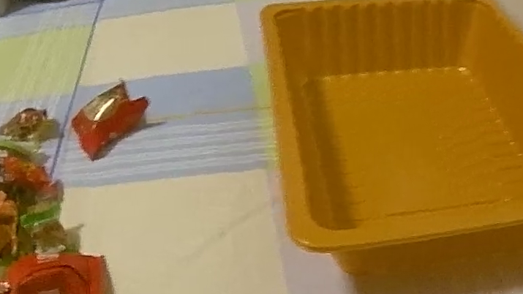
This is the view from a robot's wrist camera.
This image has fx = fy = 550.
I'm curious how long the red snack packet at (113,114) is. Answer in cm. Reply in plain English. The span of the red snack packet at (113,114) along its longest direction is 5.6 cm.
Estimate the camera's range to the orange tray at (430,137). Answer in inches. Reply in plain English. The orange tray at (430,137) sits 16.4 in from the camera.
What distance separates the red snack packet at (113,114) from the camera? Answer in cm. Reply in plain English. The z-distance from the camera to the red snack packet at (113,114) is 43.5 cm.
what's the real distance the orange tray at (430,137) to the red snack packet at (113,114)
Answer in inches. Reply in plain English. The distance from the orange tray at (430,137) to the red snack packet at (113,114) is 10.0 in.
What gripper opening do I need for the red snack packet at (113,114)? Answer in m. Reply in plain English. Measured across, the red snack packet at (113,114) comes to 0.039 m.
